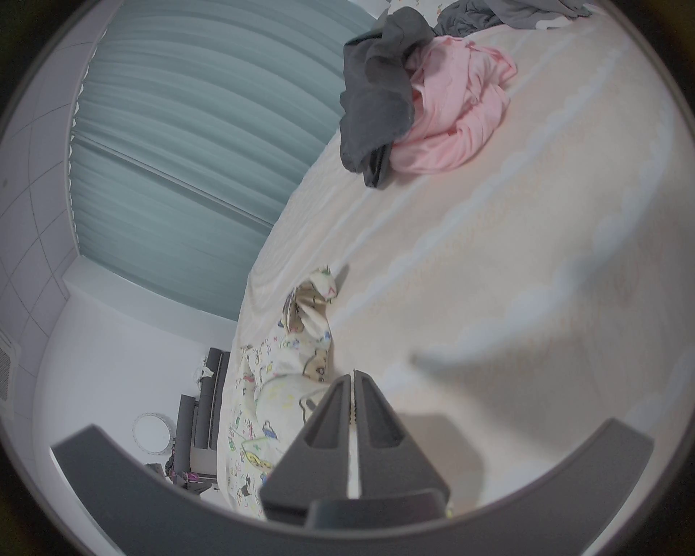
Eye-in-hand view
Distance of the spot at (413, 149) from camera < 400 millimetres?
(a) Yes
(b) No

(a)

Need depth of the spot at (298, 151) from the camera.
(a) 1105 millimetres
(b) 602 millimetres

(a)

Distance of the spot at (392, 123) from the lens?
(a) 166 millimetres
(b) 239 millimetres
(c) 342 millimetres
(d) 116 millimetres

(d)

Is it the spot at (388, 305) or the spot at (265, 138) that's farther from the camera?
(a) the spot at (265, 138)
(b) the spot at (388, 305)

(a)

Could you tell me how far apart the spot at (298, 151) and the spot at (403, 404) really are?
(a) 2341 millimetres
(b) 1427 millimetres

(b)

Let me check the distance from the spot at (388, 305) to the spot at (392, 123).
(a) 142 millimetres
(b) 303 millimetres

(a)

what depth is the spot at (403, 404) at
(a) 142 millimetres
(b) 101 millimetres

(b)

Depth reading at the spot at (231, 292)?
(a) 958 millimetres
(b) 4011 millimetres
(c) 1960 millimetres

(c)

